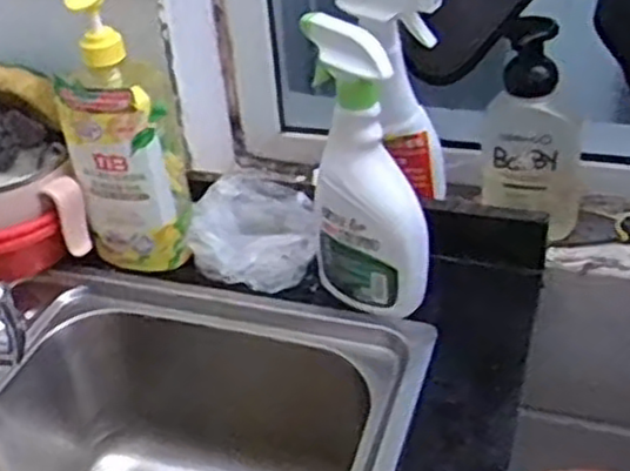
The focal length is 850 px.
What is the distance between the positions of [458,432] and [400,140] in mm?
260

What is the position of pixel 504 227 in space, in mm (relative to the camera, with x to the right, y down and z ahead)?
(168, -7, 763)

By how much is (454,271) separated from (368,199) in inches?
6.64

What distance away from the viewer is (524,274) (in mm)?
789

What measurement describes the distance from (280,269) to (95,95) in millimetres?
229

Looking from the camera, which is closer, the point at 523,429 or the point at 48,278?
the point at 48,278

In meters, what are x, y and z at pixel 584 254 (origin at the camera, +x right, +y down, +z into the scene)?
(0.249, 0.017, 0.799)

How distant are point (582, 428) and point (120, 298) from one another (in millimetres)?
487

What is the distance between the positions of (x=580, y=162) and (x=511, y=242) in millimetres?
125

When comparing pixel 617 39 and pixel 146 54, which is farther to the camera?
pixel 146 54

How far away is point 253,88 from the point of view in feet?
2.994

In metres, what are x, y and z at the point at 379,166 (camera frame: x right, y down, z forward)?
(0.050, -0.055, 0.676)

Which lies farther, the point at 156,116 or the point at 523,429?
the point at 523,429

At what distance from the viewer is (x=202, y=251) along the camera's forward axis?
2.608 ft

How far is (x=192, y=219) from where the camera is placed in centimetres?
80.2

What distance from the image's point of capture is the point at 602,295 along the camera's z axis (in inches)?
31.11

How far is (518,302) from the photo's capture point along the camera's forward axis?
31.86 inches

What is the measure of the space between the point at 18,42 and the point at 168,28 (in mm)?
178

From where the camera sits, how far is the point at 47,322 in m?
0.773

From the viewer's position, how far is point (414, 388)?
660 mm

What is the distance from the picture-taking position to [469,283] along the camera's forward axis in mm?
814

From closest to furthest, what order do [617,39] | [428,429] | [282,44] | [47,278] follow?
[428,429]
[617,39]
[47,278]
[282,44]

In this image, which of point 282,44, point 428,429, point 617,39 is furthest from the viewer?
point 282,44
